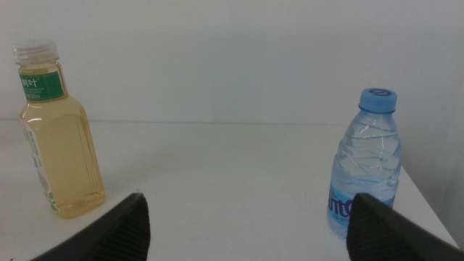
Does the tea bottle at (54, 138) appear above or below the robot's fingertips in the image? Above.
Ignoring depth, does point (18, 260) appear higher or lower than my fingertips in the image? Lower.
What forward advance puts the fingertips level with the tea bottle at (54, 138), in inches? 9 inches.
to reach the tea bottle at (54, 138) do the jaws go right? No.
